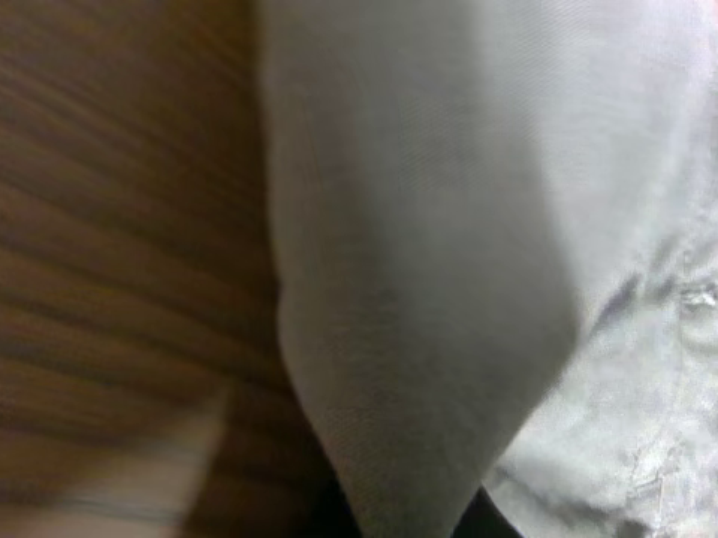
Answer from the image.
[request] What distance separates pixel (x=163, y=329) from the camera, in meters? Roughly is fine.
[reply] 0.11 m
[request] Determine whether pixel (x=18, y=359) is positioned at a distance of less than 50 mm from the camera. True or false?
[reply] false
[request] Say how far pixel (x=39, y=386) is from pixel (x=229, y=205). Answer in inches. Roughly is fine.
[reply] 2 in
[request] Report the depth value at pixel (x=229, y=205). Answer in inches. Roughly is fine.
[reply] 4 in
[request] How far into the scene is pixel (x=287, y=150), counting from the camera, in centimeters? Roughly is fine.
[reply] 11 cm
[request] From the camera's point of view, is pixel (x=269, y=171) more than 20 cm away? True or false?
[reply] false
